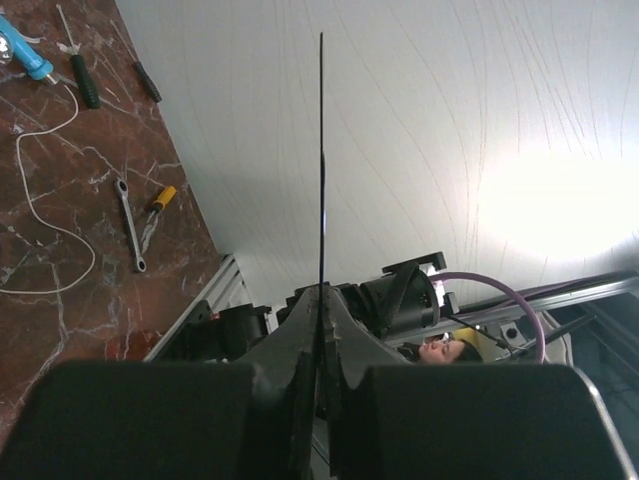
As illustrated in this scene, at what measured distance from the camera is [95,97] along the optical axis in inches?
21.52

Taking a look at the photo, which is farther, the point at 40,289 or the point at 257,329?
the point at 257,329

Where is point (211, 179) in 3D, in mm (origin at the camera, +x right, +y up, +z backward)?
(-239, 135, -850)

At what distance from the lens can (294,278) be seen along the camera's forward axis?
913mm

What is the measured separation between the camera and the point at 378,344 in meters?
0.09

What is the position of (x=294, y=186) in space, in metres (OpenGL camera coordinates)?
(-0.057, 0.118, -0.842)

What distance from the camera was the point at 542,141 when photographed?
30.59 inches

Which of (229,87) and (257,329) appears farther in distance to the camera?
(229,87)

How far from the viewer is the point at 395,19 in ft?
2.38

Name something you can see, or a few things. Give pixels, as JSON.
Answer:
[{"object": "thin black zip tie", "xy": [321, 150]}]

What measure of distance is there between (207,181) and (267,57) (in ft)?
0.94

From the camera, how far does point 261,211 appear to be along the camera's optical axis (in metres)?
0.87

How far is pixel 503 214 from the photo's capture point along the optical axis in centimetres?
83.1

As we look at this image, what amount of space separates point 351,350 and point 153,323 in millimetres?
545

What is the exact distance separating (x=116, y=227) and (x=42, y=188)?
11.6cm

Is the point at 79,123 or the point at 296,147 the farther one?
the point at 296,147

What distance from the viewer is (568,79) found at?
0.74 metres

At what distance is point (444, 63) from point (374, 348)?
0.79 metres
